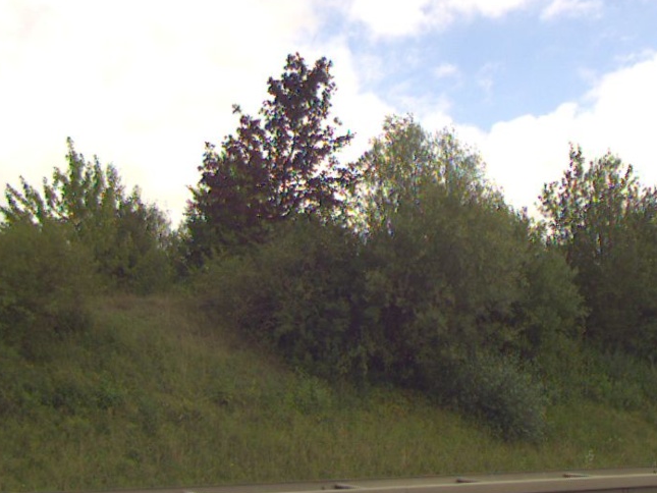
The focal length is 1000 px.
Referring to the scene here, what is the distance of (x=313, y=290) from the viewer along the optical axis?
27237 millimetres

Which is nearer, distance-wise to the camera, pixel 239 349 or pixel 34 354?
pixel 34 354

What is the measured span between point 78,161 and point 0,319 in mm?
12697

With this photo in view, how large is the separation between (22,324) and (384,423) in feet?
30.0

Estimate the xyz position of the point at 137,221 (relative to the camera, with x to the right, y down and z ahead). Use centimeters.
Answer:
(-678, -84, 3543)

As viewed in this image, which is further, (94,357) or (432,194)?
(432,194)

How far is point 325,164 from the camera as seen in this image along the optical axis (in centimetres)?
2965

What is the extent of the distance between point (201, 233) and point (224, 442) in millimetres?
15897

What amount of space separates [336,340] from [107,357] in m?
6.76

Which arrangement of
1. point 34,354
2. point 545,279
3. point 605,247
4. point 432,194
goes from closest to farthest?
point 34,354 → point 432,194 → point 545,279 → point 605,247

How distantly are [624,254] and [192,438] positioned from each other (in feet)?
60.9

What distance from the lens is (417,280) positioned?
92.4 feet

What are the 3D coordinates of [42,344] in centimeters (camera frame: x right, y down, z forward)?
(-682, 224, 2339)

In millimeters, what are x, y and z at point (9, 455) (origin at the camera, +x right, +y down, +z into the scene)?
(-6174, 3873, 18763)

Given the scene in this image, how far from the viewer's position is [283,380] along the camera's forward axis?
25.6 meters

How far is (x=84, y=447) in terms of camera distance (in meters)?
19.8

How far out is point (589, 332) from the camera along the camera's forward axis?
34.6 m

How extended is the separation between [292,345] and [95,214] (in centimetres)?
878

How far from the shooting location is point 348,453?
22.8 metres

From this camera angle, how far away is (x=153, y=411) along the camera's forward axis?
2133 cm

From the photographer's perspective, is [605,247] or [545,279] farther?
[605,247]

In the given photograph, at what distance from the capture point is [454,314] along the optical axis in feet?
87.4

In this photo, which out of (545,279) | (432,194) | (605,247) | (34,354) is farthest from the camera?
(605,247)
